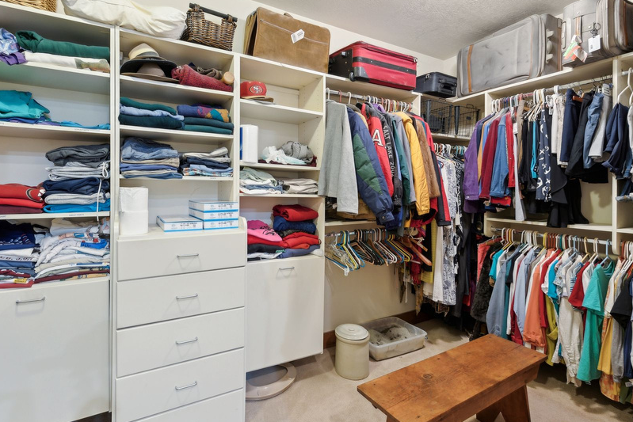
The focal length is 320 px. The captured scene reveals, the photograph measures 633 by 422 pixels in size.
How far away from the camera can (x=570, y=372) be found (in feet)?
6.94

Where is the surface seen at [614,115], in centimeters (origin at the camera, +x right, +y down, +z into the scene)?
(165, -54, 192)

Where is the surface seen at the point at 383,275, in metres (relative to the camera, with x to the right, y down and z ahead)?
(0.58, 0.56, 2.93)

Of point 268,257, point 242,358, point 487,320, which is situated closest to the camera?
point 242,358

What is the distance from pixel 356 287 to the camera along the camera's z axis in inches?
109

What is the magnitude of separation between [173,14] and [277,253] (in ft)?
4.71

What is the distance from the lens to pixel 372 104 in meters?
2.36

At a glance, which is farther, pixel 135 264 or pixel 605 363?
pixel 605 363

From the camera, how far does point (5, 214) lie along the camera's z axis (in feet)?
4.31

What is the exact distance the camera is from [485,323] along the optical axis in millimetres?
2792

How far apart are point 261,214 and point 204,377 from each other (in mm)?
1076

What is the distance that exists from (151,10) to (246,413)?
7.33 feet

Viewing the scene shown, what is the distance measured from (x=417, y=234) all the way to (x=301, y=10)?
1891mm

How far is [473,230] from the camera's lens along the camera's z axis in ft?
9.23

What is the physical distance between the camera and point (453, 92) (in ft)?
9.26

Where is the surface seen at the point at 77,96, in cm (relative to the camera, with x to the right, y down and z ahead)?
(-133, -64, 162)

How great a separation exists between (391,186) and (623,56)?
147 cm

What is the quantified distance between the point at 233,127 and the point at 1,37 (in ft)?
3.58

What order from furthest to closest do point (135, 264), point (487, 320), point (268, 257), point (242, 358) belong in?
point (487, 320), point (268, 257), point (242, 358), point (135, 264)

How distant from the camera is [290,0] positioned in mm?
2123

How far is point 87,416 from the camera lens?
158cm

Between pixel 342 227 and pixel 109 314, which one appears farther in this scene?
pixel 342 227
